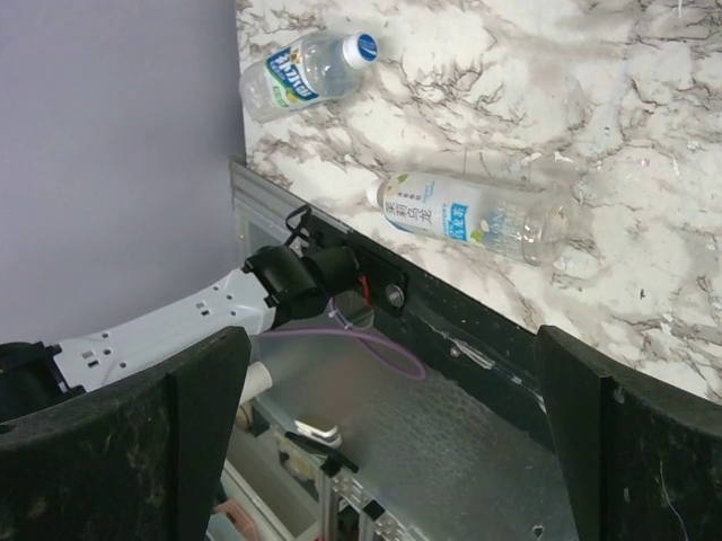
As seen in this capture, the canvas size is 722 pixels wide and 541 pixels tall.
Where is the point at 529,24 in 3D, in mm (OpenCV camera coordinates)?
(132, -193, 370)

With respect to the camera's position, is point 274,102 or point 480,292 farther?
point 274,102

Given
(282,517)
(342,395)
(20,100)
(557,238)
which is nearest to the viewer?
(557,238)

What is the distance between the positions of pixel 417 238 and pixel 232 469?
2154 mm

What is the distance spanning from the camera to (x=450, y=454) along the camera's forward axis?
649 mm

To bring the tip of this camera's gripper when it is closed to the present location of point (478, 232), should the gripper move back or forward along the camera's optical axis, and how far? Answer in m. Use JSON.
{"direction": "forward", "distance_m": 0.253}

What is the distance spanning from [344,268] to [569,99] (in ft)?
1.083

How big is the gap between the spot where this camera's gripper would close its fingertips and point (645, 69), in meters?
0.300

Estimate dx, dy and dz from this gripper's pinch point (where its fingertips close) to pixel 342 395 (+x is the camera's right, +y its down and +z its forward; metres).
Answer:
(-0.037, 0.187, 0.664)

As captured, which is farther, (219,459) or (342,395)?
(342,395)

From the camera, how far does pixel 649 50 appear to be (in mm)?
314

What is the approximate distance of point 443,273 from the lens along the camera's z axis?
21.19 inches

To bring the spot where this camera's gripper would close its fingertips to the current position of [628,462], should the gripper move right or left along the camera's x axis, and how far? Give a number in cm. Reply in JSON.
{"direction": "right", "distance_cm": 4.0}

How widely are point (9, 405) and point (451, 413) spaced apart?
448 mm

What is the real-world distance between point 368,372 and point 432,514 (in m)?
0.245

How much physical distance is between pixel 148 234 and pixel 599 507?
77.7 cm

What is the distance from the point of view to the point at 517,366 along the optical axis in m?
0.505

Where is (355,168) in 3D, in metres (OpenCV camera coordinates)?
(-0.004, -0.121, 0.586)

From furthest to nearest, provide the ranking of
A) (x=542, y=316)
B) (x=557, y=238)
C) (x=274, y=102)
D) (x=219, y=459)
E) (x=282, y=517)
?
(x=282, y=517)
(x=274, y=102)
(x=542, y=316)
(x=557, y=238)
(x=219, y=459)

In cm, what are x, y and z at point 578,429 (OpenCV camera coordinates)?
(5.1, 3.8, 11.0)

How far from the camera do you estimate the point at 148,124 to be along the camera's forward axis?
698mm

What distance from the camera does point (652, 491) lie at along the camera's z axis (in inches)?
2.99

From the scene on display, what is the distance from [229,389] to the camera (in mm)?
137

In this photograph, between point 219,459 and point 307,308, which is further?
point 307,308

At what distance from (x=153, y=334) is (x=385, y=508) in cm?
56.2

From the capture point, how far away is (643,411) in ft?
0.260

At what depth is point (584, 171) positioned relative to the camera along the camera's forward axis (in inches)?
14.85
